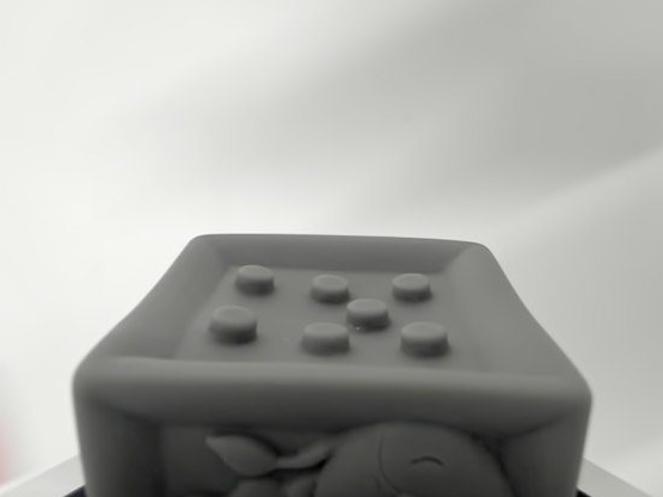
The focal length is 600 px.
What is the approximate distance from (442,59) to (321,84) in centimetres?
4.7

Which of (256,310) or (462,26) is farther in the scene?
(462,26)

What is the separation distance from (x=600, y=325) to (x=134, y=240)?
20.0cm

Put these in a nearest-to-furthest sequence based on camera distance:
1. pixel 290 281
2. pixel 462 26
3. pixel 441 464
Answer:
pixel 441 464
pixel 290 281
pixel 462 26

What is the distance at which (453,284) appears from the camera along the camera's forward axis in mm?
96

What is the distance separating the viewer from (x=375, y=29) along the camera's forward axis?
227 mm

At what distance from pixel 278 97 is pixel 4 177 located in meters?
0.114

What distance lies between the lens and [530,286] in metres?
0.254

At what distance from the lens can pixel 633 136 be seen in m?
0.235

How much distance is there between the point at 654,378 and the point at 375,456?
24.0 centimetres

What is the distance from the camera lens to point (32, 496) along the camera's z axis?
82mm

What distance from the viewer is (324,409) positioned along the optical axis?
0.227ft

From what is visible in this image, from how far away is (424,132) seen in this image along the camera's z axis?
23.7cm

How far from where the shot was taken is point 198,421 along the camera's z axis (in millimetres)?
70

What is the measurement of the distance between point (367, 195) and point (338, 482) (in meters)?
0.181

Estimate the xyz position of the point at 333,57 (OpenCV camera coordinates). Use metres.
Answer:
(0.001, -0.072, 0.230)

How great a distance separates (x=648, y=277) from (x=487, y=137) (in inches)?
3.60

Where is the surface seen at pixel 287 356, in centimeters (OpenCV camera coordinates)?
(-0.5, 1.3, 7.4)

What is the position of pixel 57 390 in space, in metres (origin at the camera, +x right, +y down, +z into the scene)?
(-0.121, 0.063, 0.273)

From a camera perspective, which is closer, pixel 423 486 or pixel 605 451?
pixel 423 486

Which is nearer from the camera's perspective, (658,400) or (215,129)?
(215,129)

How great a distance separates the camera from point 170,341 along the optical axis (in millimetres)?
76

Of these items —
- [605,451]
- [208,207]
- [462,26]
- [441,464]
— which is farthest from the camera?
[605,451]
